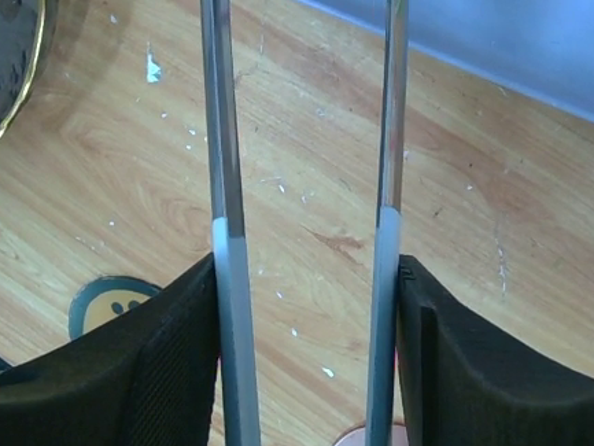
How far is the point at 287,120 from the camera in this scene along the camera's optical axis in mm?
253

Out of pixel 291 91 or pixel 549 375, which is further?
pixel 291 91

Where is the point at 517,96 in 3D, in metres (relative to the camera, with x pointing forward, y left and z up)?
(0.215, -0.083, 0.048)

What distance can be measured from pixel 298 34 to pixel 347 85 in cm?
2.9

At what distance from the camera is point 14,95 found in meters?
0.291

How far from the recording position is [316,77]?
0.241 metres

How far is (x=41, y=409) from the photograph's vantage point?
57mm

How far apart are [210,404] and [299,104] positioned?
15.1cm

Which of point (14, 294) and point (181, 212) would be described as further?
point (14, 294)

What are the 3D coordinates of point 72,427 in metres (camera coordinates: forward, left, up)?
(0.063, 0.023, -0.021)

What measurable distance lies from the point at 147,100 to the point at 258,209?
0.072 meters

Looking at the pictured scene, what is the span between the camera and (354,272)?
0.884 feet

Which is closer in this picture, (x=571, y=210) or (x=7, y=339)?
(x=571, y=210)

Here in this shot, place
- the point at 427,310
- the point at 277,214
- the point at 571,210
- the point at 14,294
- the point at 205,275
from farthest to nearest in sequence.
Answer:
the point at 14,294
the point at 277,214
the point at 571,210
the point at 205,275
the point at 427,310

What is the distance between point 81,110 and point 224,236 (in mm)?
199

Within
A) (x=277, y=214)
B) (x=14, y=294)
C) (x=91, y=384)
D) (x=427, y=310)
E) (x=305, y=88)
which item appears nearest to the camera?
(x=91, y=384)

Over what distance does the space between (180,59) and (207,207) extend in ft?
0.229

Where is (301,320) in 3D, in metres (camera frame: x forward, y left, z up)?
(0.290, -0.003, -0.047)

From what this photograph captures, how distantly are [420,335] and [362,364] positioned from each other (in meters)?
0.191

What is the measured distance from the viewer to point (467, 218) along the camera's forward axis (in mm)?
240

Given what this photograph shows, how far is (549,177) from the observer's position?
0.222 meters

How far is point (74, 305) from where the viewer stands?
0.342m

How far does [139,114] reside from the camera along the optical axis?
11.01 inches
